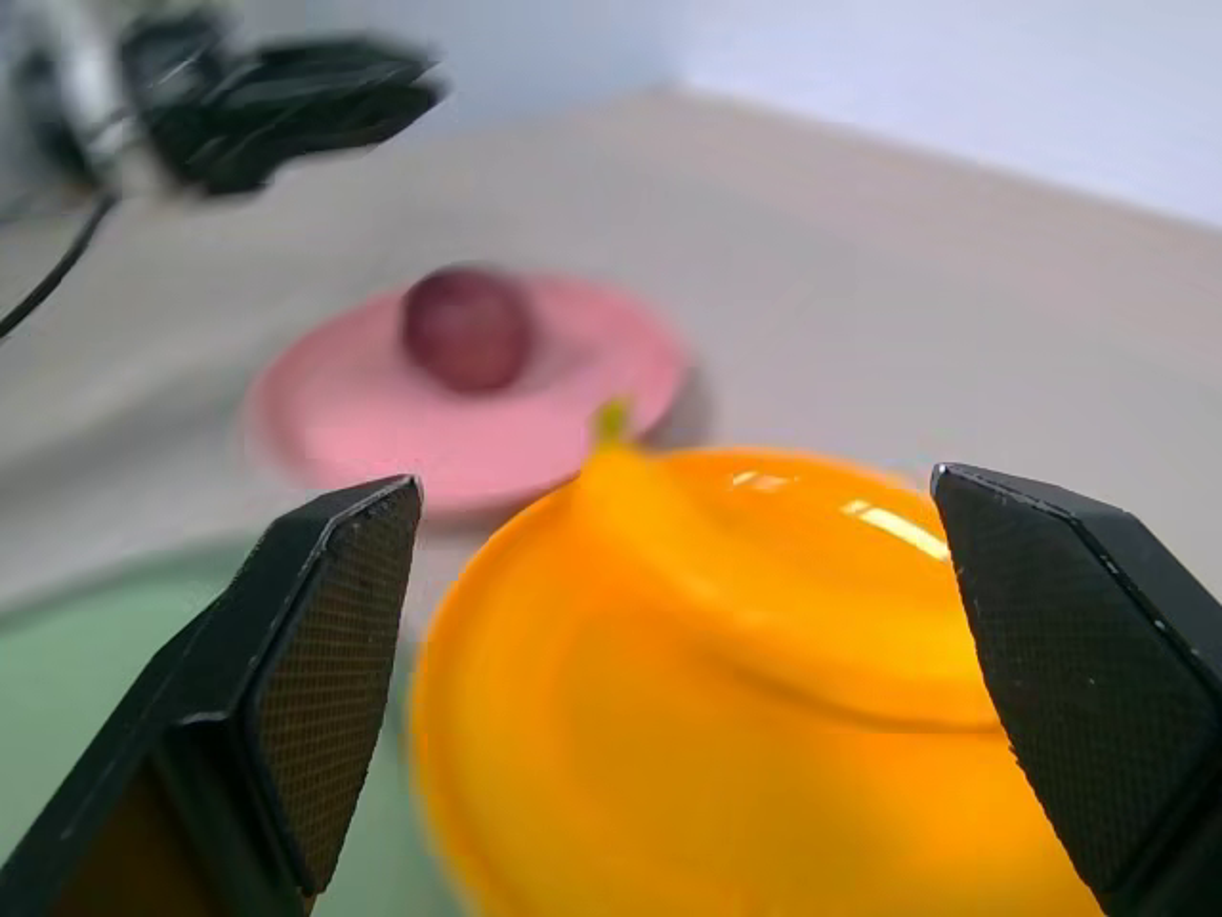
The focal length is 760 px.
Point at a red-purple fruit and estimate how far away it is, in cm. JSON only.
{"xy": [468, 323], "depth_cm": 35.1}
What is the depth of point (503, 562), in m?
0.264
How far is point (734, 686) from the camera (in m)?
0.235
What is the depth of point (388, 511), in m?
0.087
